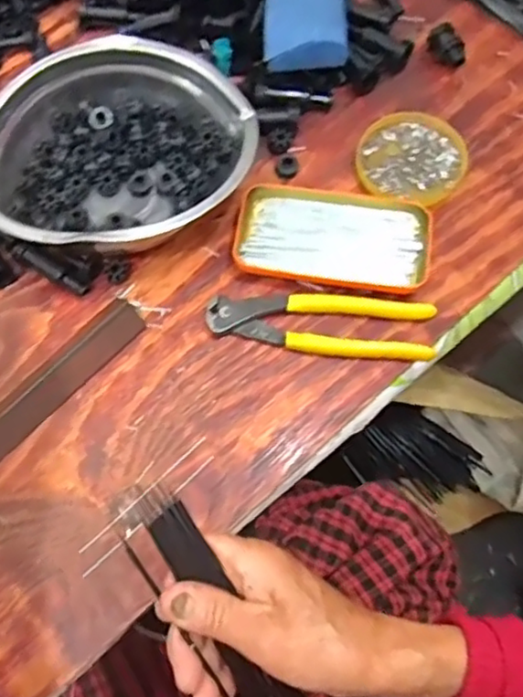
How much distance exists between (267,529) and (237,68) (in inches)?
16.14

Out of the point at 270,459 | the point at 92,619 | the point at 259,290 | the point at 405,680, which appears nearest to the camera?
the point at 405,680

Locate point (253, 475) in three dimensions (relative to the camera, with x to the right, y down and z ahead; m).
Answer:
(-0.008, 0.091, 0.460)

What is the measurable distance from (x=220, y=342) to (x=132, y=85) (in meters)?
0.240

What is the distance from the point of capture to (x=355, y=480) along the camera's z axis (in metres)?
1.131

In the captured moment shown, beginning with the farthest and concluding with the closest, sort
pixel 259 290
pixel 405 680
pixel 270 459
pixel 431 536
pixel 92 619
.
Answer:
pixel 431 536 > pixel 259 290 > pixel 270 459 > pixel 92 619 > pixel 405 680

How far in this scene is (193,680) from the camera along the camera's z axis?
341mm

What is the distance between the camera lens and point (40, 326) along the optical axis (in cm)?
49.1

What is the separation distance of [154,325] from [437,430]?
781 mm

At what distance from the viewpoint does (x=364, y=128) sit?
58.1 centimetres

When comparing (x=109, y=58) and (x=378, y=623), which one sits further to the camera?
(x=109, y=58)

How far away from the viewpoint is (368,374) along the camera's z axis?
1.634ft

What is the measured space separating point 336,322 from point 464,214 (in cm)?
14.4

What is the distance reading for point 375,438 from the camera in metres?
1.154

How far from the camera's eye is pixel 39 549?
1.409 feet

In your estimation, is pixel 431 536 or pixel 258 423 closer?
pixel 258 423

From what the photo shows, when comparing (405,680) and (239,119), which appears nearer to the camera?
(405,680)

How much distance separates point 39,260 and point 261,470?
233mm

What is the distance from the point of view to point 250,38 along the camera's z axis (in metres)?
0.574

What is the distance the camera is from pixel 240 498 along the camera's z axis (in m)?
0.453

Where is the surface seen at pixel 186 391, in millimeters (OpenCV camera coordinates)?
(-58, 33, 481)

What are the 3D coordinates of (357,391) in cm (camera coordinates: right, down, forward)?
(6.8, 3.3, 50.1)

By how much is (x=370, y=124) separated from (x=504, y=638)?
40.5cm
